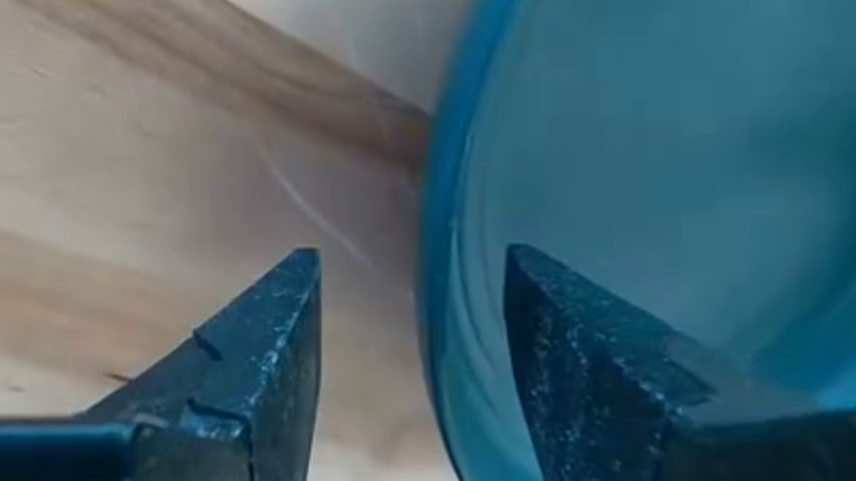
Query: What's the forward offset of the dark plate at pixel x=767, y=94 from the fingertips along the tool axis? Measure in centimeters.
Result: 5.1 centimeters.
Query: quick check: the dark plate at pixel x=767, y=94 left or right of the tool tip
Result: Right.
